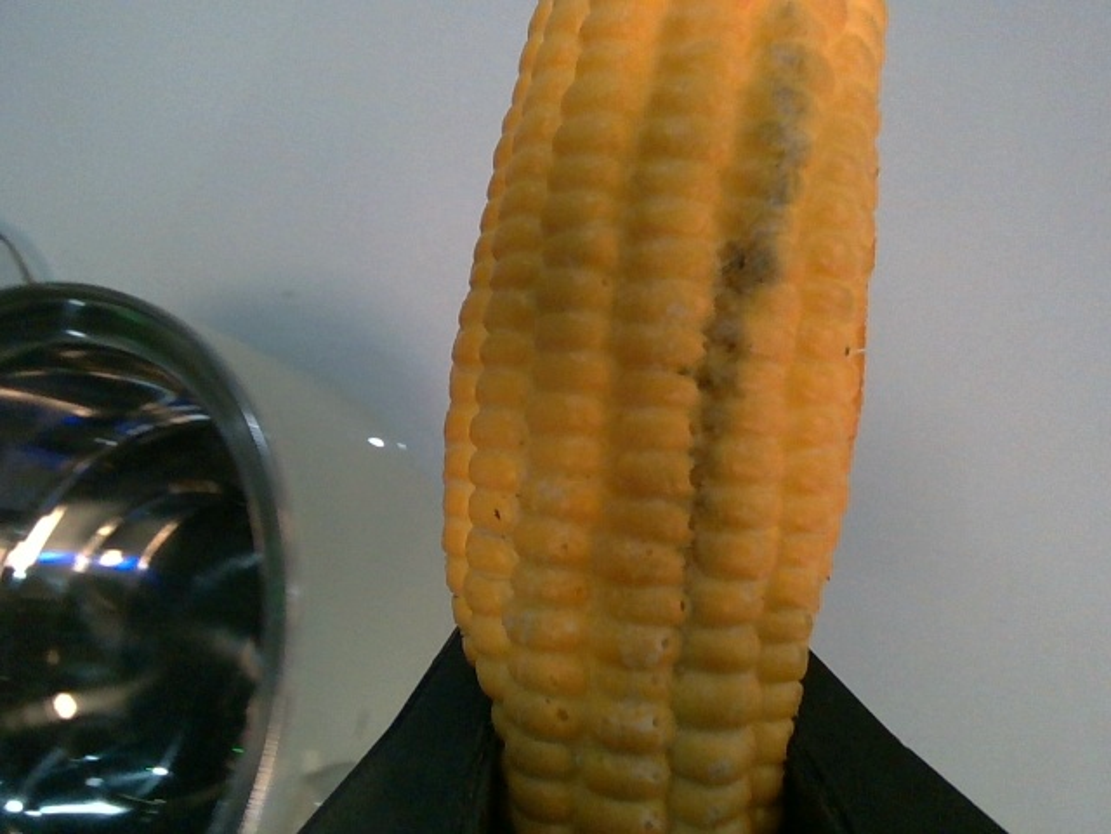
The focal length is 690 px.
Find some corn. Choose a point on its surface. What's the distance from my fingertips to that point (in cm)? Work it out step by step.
Where the fingertips would meet: pixel (610, 580), depth ≈ 10.0 cm
Corn: pixel (657, 357), depth ≈ 6.6 cm
Ahead = object depth − fingertip depth = 6.6 − 10.0 = -3.4 cm
Right of the fingertips ≈ 0.2 cm
Down from the fingertips ≈ -2.9 cm
Total distance = √(ahead² + right² + down²) = √((-3.4)² + 0.2² + (-2.9)²) = 4.5 cm
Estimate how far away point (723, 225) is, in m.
0.07
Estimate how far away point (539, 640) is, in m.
0.07
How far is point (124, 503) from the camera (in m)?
0.33
